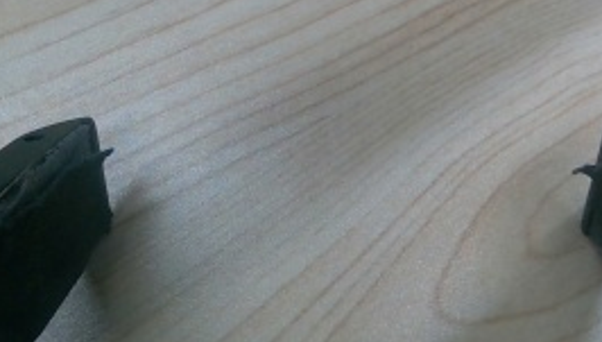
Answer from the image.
Question: Is the point at (403, 12) set back farther from the camera than the point at (186, 336)? Return a boolean.
Answer: true

Question: Is the point at (136, 89) nearer than 21 centimeters to the camera or not? Return a boolean.
Answer: true

Question: So is the point at (327, 193) further from the camera than 20 centimeters, would you say? Return a boolean.
Answer: false

Question: Estimate the distance between the camera and the point at (182, 148). Reply in plain English.
Answer: Depth: 10.4 centimeters.

Question: What's the spatial distance between the point at (252, 23) and the point at (403, 12)? Reply in plain English.
Answer: roughly 3.6 centimeters

Question: Calculate the distance from the point at (182, 148) to the point at (186, 336). Reply in plain English.
Answer: 3.7 centimeters or so.

Question: Distance of the point at (252, 23) from the lens? Reply in plain English.
Answer: Roughly 11.3 centimeters.

Question: Depth reading at the point at (456, 125)? Reply in plain English.
Answer: I'd estimate 10.5 centimeters.

